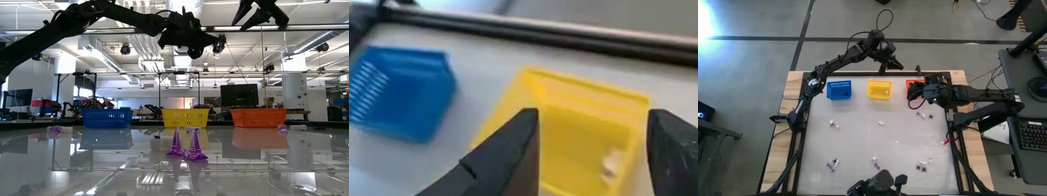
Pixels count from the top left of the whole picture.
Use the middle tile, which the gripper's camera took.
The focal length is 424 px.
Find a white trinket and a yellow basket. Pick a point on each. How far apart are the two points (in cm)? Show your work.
White trinket: at (607, 164), depth ≈ 40.7 cm
Yellow basket: at (569, 139), depth ≈ 44.9 cm
Offset in the image plane ≈ 4.0 cm
Depth offset = 44.9 − 40.7 = 4.2 cm
Straight-line distance = √(offset in the image plane² + depth offset²) = √(4.0² + 4.2²) = 5.8 cm
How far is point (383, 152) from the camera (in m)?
0.531
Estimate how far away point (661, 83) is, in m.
0.461
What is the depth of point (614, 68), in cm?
49.5
